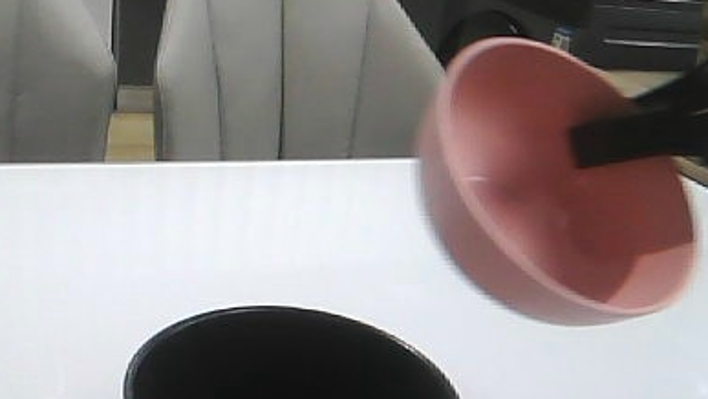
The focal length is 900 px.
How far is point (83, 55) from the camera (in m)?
1.24
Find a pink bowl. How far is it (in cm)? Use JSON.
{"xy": [571, 244], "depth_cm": 42.7}
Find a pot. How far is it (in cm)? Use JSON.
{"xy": [238, 394], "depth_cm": 53.0}
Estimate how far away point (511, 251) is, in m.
0.34
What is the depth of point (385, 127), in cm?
144.7
